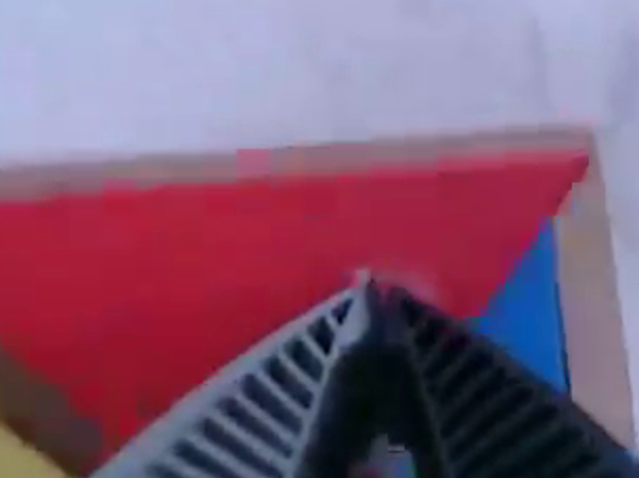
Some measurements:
**Is the camera more than 0.33 meters away from point (130, 103)?**
nope

**More than 0.2 meters between the camera and point (283, 284)?**
nope

**Tell me how far it is between point (105, 372) and point (283, 284). Use metres.**
0.025 meters

**From where this photo was taken, how far away is point (216, 181), in metres?**
0.130 meters

